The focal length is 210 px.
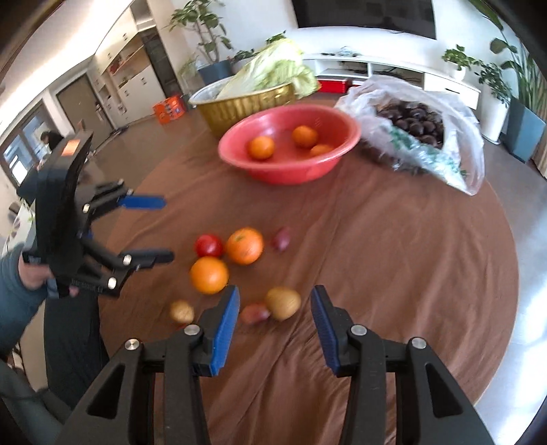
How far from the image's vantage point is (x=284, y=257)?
0.21 metres

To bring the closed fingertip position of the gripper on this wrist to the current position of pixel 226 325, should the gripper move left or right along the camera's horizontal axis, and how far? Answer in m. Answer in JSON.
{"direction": "left", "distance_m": 0.023}

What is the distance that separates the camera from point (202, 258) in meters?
0.19

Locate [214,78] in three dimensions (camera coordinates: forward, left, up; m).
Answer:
(1.839, 0.688, 1.828)

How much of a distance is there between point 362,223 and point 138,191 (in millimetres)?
419

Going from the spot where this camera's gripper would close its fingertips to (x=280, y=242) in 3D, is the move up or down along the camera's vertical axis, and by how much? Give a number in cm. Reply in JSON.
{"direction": "up", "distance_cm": 3.1}

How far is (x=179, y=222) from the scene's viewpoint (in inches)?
10.82

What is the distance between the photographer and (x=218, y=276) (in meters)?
0.18

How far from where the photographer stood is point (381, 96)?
0.28 m

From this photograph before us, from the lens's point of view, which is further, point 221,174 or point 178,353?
point 221,174

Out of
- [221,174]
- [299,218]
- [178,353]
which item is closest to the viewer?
[178,353]

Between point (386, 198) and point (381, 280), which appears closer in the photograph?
point (381, 280)

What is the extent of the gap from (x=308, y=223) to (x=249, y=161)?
14.8 centimetres

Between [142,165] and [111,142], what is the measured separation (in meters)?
2.93

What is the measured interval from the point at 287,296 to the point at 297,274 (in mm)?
38

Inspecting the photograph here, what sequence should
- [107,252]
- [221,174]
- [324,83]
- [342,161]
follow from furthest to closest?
[324,83]
[221,174]
[342,161]
[107,252]

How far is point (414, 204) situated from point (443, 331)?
153 mm

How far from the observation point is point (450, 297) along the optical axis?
0.14m

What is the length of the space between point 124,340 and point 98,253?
121mm

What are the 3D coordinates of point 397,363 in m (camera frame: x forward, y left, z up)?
(0.062, -0.049, -0.050)

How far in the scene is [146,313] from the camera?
0.20 m

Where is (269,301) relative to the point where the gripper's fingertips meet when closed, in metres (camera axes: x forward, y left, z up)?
(0.037, 0.005, -0.015)

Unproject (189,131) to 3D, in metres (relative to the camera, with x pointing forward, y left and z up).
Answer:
(1.832, 0.868, 1.083)

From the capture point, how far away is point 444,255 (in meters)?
0.17

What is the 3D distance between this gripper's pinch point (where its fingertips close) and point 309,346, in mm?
64

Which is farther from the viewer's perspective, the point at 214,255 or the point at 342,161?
the point at 342,161

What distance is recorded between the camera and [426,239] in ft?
0.60
